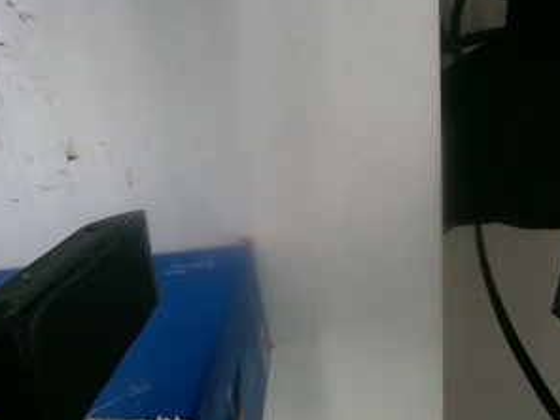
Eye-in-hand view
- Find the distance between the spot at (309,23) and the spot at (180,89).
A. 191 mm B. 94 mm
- B.
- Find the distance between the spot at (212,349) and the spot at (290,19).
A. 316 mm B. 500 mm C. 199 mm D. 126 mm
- C.
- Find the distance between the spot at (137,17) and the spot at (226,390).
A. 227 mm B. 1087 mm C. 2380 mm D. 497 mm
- A.
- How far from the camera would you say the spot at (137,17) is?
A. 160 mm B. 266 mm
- B.
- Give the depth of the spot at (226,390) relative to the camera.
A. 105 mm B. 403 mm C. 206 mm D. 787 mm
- C.
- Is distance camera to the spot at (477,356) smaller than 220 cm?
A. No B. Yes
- B.
